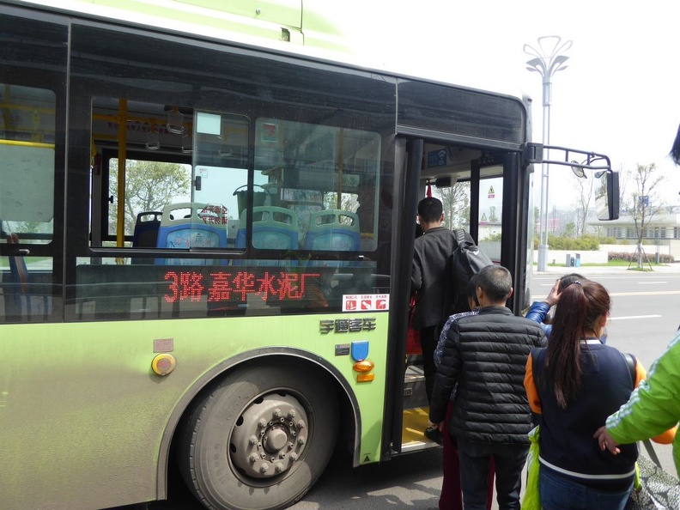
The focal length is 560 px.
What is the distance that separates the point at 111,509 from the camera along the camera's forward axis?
3699 millimetres

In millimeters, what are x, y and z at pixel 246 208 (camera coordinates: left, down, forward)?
(563, -283, 3359)

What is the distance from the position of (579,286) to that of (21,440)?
2786 mm

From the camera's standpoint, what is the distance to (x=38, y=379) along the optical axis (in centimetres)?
284

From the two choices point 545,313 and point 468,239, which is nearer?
point 545,313

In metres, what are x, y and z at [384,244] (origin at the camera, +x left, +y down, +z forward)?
(-0.30, -0.07, 3.76)

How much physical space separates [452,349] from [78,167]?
7.14ft

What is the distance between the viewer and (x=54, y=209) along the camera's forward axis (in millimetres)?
2891

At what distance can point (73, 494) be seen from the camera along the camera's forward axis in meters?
2.98

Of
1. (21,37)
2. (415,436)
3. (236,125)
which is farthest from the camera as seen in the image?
(415,436)

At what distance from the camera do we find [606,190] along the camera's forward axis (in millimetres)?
4492

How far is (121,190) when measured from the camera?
12.1ft

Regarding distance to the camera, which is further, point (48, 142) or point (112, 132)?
point (112, 132)

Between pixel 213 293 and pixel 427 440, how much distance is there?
1.93m

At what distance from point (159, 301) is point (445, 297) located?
220 centimetres

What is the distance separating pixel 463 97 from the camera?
159 inches

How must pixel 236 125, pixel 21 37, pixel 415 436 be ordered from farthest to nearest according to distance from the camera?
1. pixel 415 436
2. pixel 236 125
3. pixel 21 37

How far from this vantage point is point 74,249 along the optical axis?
9.54 ft

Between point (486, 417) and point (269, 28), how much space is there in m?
2.66

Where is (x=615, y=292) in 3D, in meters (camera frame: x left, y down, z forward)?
(-9.64, 1.31, 19.48)

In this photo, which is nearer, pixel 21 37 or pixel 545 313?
pixel 21 37

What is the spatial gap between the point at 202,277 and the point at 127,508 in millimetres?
1710

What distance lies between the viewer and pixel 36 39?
2.82 metres
